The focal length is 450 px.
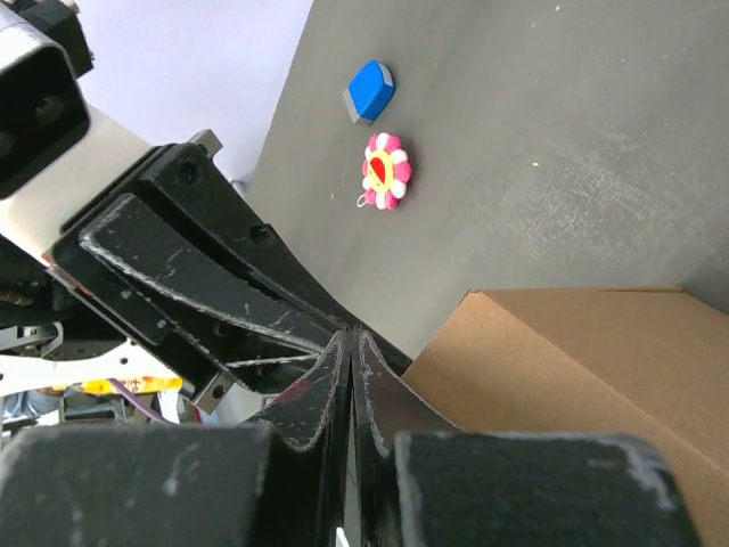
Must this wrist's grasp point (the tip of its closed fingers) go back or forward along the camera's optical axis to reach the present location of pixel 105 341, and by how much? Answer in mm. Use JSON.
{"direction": "forward", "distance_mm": 113}

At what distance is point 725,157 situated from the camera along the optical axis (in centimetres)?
23.0

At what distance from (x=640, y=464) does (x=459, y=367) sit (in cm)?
9.5

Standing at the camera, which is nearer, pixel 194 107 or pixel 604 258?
pixel 604 258

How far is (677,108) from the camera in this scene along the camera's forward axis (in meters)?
0.247

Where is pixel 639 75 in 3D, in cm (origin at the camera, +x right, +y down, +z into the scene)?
(16.4, -12.0, 26.3)

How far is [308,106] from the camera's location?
0.557 m

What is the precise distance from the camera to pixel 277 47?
0.612 metres

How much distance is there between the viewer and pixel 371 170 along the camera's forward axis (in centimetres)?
42.7

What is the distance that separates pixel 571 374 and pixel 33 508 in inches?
4.21

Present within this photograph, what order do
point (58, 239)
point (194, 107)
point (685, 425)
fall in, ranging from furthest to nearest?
point (194, 107)
point (58, 239)
point (685, 425)

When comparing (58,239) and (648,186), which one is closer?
(58,239)

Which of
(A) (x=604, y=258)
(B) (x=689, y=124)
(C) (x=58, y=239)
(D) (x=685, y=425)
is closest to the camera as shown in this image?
(D) (x=685, y=425)

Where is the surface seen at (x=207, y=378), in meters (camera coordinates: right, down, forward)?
(-0.069, 0.045, 0.196)

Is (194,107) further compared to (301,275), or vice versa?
(194,107)

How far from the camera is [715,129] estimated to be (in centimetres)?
23.3

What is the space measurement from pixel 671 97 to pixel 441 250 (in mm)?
188

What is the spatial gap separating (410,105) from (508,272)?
18.9 cm

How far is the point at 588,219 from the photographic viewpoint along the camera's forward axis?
284 millimetres

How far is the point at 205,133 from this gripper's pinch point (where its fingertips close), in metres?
0.102

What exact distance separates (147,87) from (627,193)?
1.875ft

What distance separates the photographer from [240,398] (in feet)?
2.249

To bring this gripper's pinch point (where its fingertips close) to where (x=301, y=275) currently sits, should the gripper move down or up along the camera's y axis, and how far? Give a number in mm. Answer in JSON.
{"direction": "up", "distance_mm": 21}

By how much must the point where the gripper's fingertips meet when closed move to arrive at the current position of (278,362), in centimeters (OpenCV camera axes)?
(-3.0, 1.3, 2.4)

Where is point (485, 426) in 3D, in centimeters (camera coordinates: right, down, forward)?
(3.2, 4.0, 11.8)

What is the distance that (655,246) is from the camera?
254mm
